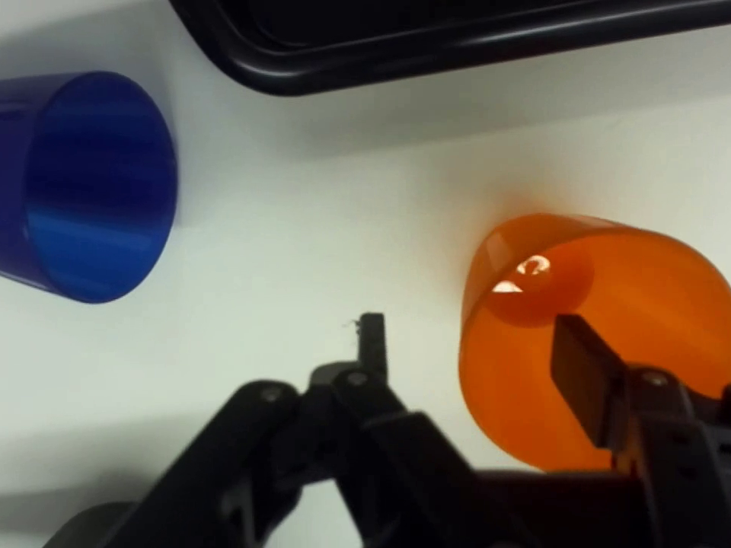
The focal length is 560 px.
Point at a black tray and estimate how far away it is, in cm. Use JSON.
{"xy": [292, 46], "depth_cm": 19.9}
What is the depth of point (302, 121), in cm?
21.5
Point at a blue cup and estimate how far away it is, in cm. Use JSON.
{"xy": [24, 162], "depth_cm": 15.7}
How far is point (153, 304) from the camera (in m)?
0.245
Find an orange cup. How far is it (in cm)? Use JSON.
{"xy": [607, 271], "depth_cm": 20.5}
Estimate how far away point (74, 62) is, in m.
0.212
